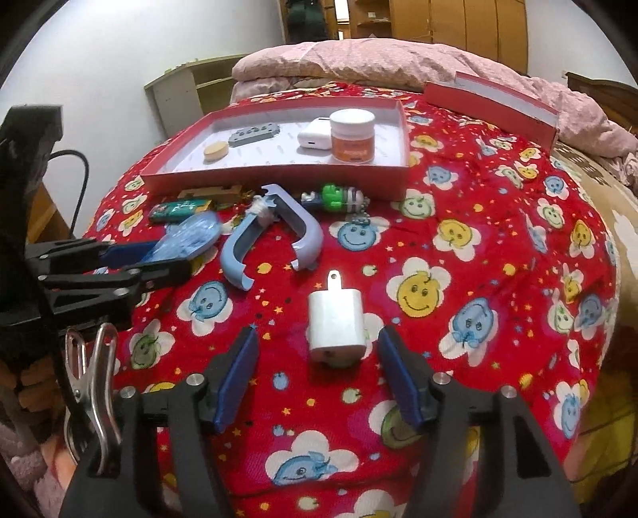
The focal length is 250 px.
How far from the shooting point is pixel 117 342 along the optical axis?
0.128 metres

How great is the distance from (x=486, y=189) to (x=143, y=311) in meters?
0.297

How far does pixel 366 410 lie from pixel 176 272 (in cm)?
14.1

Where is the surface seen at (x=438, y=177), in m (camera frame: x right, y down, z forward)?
(0.107, -0.082, 0.192)

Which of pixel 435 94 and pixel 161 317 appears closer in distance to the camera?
pixel 161 317

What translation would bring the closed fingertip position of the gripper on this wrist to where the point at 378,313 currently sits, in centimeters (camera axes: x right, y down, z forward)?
(3.1, -1.1, 0.1)

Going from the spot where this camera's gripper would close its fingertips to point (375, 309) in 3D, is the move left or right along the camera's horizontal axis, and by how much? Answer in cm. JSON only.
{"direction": "right", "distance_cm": 3.0}

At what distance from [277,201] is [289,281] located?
0.199 ft

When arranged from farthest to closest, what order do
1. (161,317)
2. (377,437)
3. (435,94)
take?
(435,94) > (161,317) > (377,437)

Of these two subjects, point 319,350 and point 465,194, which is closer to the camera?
point 319,350

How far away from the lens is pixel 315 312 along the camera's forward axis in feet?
0.358

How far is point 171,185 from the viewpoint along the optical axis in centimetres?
21.0

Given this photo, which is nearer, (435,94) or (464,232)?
(464,232)

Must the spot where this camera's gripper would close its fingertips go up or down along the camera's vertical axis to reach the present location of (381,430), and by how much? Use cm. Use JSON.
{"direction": "down", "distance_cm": 3.6}

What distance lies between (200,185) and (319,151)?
122mm

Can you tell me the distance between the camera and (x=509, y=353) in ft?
0.311

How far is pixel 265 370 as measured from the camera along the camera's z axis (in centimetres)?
11.7

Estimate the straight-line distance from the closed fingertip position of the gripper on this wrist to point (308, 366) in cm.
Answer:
1.9

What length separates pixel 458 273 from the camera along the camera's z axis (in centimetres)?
13.5

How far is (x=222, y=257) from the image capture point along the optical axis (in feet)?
0.468

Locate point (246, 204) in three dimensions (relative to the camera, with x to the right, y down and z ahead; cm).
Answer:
(-6.0, -5.3, 19.2)

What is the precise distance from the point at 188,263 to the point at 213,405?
0.112 meters

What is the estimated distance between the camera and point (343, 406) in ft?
0.333

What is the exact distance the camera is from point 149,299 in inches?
5.92

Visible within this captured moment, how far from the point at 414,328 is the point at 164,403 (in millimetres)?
120

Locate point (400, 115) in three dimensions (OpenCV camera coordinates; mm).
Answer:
(94, -178, 236)

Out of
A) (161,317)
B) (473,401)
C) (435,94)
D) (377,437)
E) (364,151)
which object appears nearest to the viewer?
(473,401)
